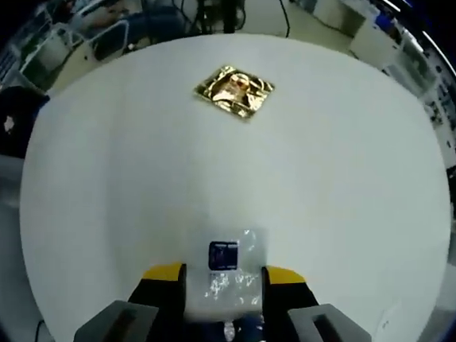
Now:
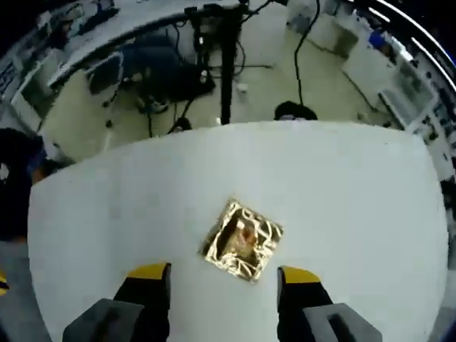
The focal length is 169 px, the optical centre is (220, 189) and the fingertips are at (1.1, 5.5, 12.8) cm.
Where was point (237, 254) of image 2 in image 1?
[231, 96]
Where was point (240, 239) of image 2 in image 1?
[234, 85]
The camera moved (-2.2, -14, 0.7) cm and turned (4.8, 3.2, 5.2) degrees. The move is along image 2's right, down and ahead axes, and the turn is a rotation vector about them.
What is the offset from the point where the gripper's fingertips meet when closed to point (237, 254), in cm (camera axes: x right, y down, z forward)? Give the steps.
Same point in image 1: (231, 96)
Lens distortion: too large to triangulate
Estimated depth ≈ 14.7 cm
Right of the camera ≈ 1.6 cm
Down from the camera ≈ 6.0 cm
Offset = (right, down, depth) − fingertips = (1.6, 6.0, 14.7) − (1.1, 5.5, 12.8) = (0.5, 0.5, 1.9) cm
Would the fingertips close on that exact spot? no
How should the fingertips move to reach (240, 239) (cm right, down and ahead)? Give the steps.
Same point in image 1: (234, 85)
Lens distortion: too large to triangulate
Estimated depth ≈ 15.1 cm
Right of the camera = (x − centre x) × depth / focal length = (240 − 220) × 15.1 / 169 = 1.8 cm
Down from the camera = (y − centre y) × depth / focal length = (239 − 189) × 15.1 / 169 = 4.5 cm
Offset = (right, down, depth) − fingertips = (1.8, 4.5, 15.1) − (1.1, 5.5, 12.8) = (0.7, -1.0, 2.3) cm
Would the fingertips close on that exact spot? no
